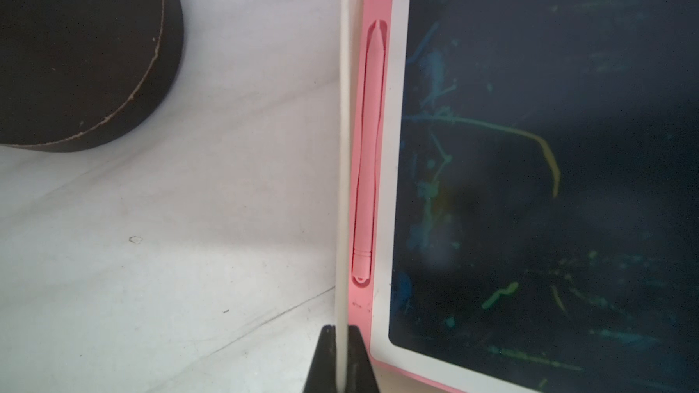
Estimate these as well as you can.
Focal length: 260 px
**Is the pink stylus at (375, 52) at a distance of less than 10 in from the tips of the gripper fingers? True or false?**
True

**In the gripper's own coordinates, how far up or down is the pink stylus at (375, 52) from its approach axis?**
3.4 in up

